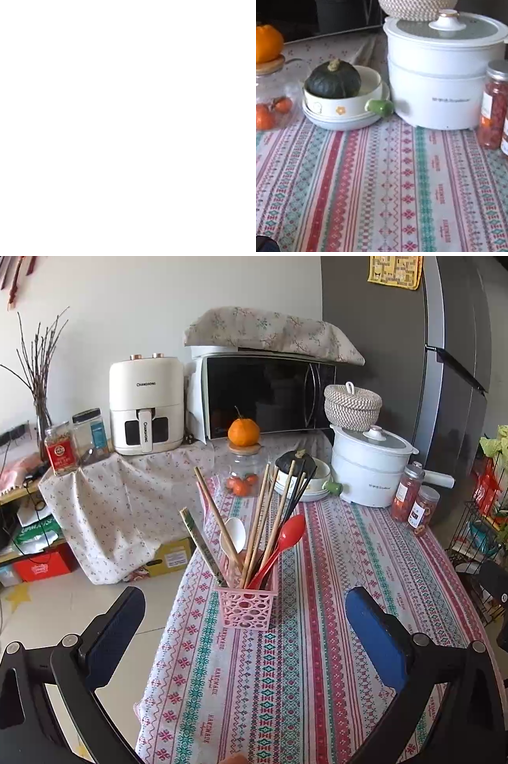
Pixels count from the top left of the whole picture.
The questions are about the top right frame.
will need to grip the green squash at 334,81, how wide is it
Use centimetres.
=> 10.4 centimetres wide.
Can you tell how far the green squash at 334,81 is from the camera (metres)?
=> 0.583 metres, roughly.
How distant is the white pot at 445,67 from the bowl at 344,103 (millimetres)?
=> Around 187 millimetres, point to point.
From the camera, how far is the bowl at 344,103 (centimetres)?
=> Depth: 57.0 centimetres.
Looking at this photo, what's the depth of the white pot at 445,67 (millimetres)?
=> I'd estimate 539 millimetres.
